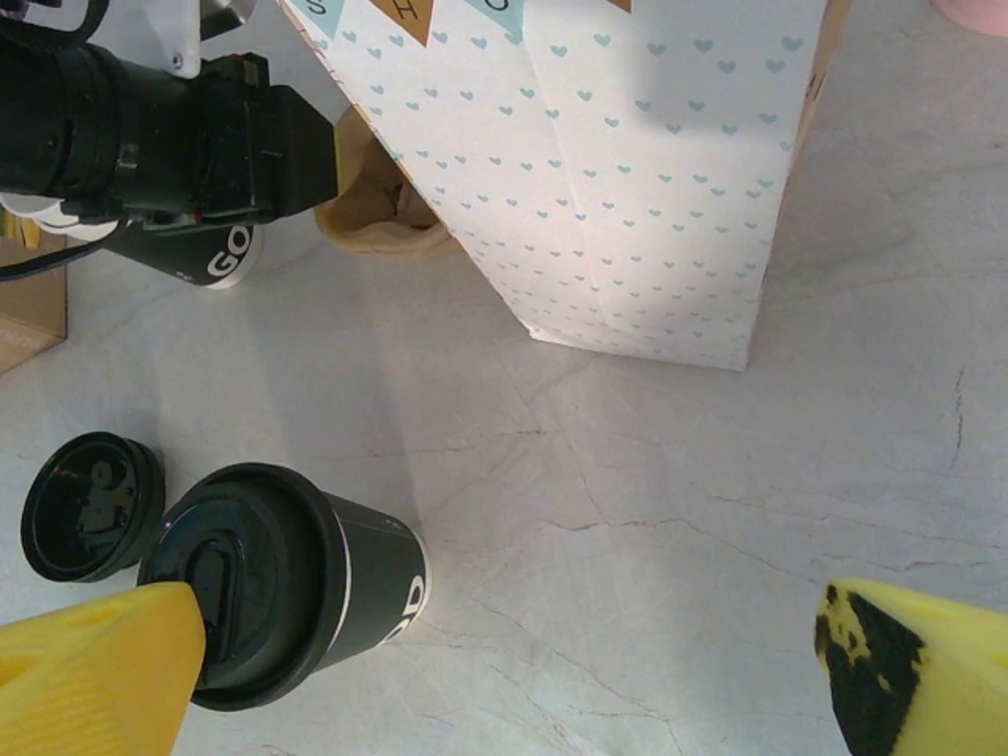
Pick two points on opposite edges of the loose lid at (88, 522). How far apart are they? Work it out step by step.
Real size ~ 8.8 cm
Endpoints: (71, 581), (115, 435)
Size in pixels = sqrt((115 - 71)**2 + (581 - 435)**2) = 152 px
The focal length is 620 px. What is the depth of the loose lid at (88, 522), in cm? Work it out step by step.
Distance = focal length * real size / size in pixels = 620 * 8.8 / 152 = 35.9 cm
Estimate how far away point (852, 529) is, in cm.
26.3
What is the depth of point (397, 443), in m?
0.349
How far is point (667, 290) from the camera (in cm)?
21.8
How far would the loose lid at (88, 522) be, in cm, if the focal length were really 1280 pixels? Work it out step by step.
Distance = focal length * real size / size in pixels = 1280 * 8.8 / 152 = 74.1 cm
